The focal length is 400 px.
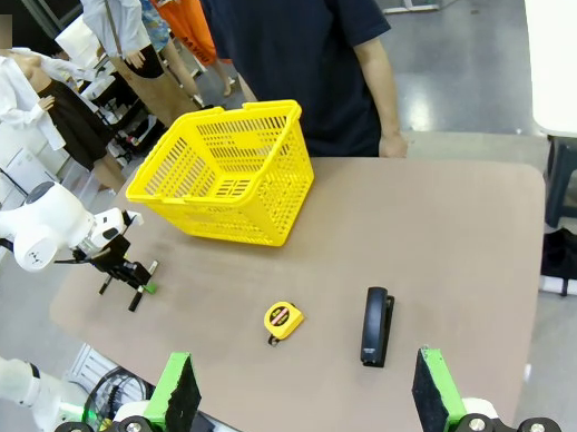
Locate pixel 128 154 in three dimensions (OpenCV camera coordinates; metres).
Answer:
(-1.397, -0.548, 3.330)

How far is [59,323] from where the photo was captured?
97.2 centimetres

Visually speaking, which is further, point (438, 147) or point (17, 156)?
point (17, 156)

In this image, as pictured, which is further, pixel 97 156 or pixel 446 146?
pixel 97 156

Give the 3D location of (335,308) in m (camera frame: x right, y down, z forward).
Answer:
(0.079, 0.156, 0.662)

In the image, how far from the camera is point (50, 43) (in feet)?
12.000

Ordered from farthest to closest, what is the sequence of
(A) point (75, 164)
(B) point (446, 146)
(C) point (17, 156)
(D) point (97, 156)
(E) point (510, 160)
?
1. (A) point (75, 164)
2. (C) point (17, 156)
3. (D) point (97, 156)
4. (B) point (446, 146)
5. (E) point (510, 160)

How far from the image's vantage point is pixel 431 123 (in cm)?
216.1

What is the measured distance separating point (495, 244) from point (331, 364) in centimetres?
33.2

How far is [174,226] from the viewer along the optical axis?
3.261 feet

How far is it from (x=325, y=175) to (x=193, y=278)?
0.363 m

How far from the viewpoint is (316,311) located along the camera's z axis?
67.5 cm

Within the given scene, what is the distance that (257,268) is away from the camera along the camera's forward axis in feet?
2.586

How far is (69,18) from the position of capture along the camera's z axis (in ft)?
12.194

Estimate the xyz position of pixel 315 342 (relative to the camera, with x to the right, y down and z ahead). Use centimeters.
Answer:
(4.4, 20.6, 63.9)

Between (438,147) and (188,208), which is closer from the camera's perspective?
(188,208)

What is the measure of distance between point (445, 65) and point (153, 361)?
8.222ft

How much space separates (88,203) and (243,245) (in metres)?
2.853

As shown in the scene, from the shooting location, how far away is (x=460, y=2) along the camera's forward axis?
2898 millimetres

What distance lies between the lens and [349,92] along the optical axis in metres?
0.969

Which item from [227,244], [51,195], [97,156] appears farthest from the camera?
[97,156]

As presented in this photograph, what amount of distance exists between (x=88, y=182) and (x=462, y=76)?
3074 mm

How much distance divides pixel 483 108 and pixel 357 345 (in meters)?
1.949
